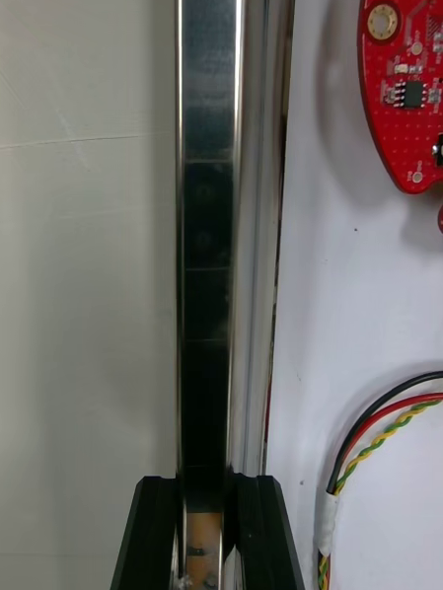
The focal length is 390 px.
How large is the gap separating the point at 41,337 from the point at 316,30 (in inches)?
4.05

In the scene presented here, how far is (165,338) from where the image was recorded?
0.351 ft

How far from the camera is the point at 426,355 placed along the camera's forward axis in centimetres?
10.9

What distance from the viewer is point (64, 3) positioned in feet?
0.28

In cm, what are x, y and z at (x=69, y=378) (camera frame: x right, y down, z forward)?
(-4.4, 2.4, 11.0)

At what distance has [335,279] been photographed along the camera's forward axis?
104 mm

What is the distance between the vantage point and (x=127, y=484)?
120 mm

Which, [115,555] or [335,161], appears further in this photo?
[115,555]

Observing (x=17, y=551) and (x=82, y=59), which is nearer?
(x=82, y=59)

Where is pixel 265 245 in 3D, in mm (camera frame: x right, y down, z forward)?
(12, -13, 104)

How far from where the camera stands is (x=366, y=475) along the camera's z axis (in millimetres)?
119

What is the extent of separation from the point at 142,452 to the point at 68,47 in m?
0.11

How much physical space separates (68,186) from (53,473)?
0.09 m

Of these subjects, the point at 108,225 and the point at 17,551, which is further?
the point at 17,551

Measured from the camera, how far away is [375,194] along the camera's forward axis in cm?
9.8

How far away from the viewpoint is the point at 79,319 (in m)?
0.10

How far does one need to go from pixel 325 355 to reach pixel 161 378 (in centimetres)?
4.6

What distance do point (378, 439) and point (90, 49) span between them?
0.13m

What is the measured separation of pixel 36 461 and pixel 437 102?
5.51 inches

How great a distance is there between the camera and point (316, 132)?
9.5cm

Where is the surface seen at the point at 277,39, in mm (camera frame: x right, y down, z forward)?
(14, -62, 95)
